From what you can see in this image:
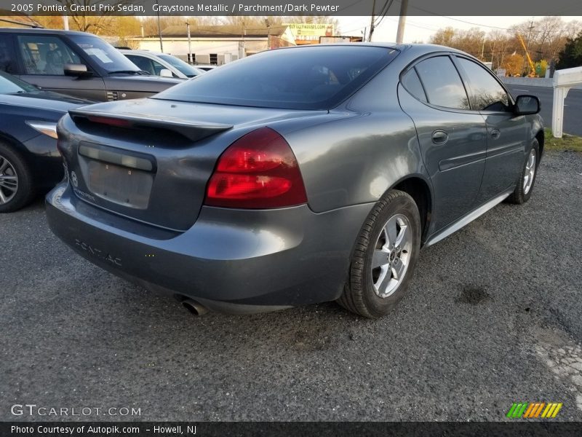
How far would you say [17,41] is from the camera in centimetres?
591

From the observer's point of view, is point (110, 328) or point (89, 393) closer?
point (89, 393)

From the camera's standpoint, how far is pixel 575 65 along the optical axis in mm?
41938

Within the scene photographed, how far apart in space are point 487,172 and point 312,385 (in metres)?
2.26

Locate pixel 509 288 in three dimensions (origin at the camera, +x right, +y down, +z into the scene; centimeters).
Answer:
(146, 46, 298)

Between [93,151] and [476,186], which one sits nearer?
[93,151]

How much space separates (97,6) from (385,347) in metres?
32.7

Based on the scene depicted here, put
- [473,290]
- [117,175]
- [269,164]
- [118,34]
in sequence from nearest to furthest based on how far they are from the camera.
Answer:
1. [269,164]
2. [117,175]
3. [473,290]
4. [118,34]

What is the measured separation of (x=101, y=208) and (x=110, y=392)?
885 mm

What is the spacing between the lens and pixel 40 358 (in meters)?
2.19

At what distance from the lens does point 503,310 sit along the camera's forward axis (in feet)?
8.86

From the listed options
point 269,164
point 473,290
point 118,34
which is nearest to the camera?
point 269,164

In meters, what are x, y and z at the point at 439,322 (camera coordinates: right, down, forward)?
(0.85, 0.60, 2.57)

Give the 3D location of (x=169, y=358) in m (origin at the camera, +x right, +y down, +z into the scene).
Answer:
(-0.60, 0.70, 2.22)

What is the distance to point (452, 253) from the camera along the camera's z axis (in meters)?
3.54

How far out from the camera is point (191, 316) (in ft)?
8.52

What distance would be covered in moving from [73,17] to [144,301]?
3072 centimetres

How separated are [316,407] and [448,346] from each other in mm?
837

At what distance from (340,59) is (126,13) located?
31.8 m

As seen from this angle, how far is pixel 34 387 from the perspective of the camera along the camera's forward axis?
1997 millimetres

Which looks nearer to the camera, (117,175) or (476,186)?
(117,175)

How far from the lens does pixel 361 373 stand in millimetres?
2141

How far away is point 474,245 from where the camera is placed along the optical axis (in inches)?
146
